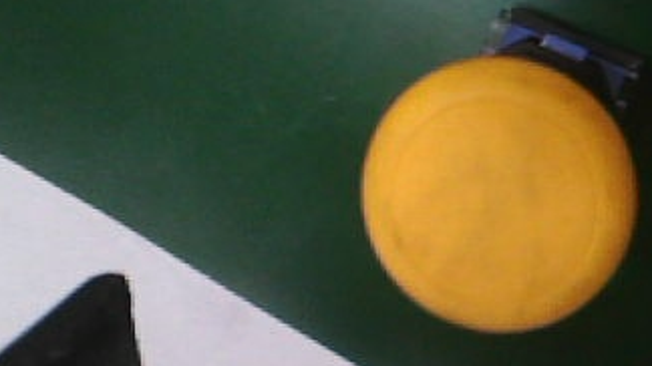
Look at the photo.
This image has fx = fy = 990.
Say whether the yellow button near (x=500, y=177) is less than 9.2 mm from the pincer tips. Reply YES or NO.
NO.
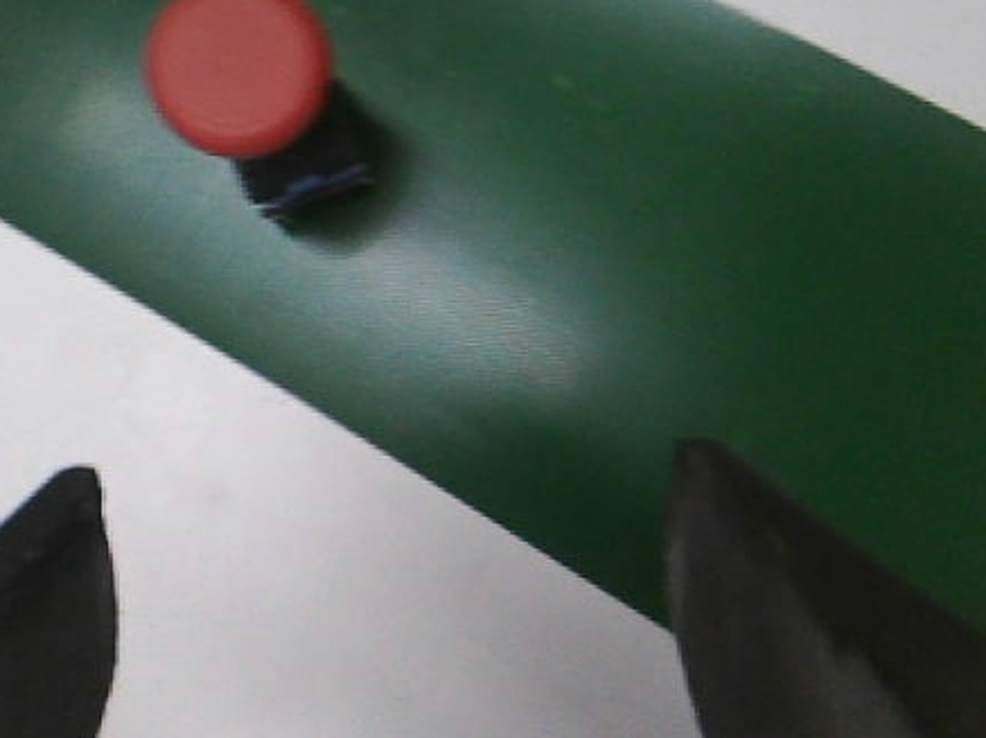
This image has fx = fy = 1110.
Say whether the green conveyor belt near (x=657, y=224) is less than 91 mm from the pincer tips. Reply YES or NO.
NO.
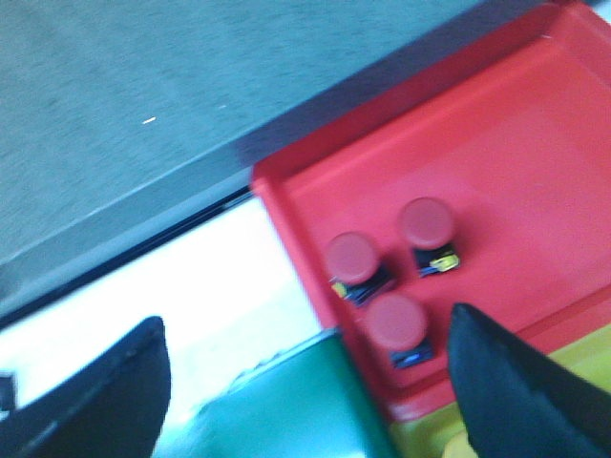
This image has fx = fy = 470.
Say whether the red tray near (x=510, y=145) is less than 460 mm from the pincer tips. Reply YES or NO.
YES.
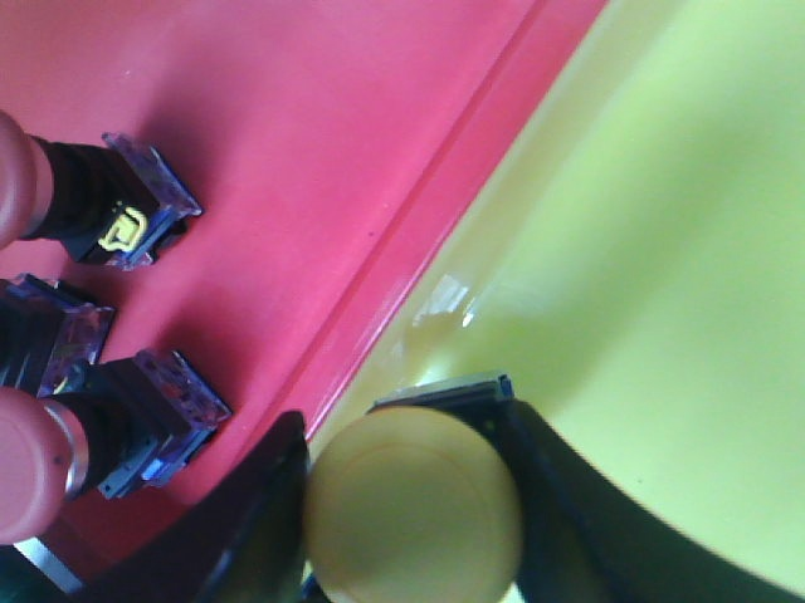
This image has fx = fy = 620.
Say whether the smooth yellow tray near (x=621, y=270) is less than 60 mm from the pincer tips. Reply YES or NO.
NO.
